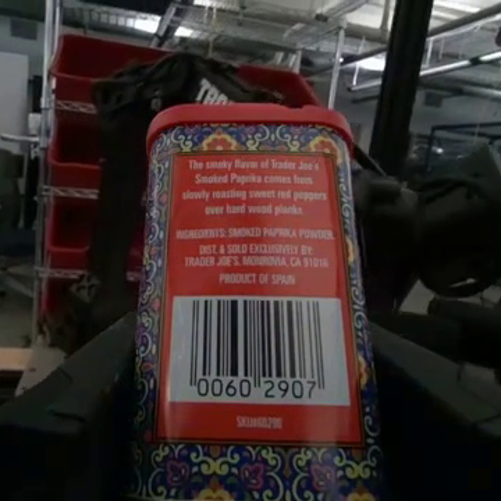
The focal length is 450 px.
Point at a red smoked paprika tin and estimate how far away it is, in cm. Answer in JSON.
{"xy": [252, 291], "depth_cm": 8.2}
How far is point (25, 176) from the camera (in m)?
3.34
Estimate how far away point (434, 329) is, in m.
0.19
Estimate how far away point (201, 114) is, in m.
0.10
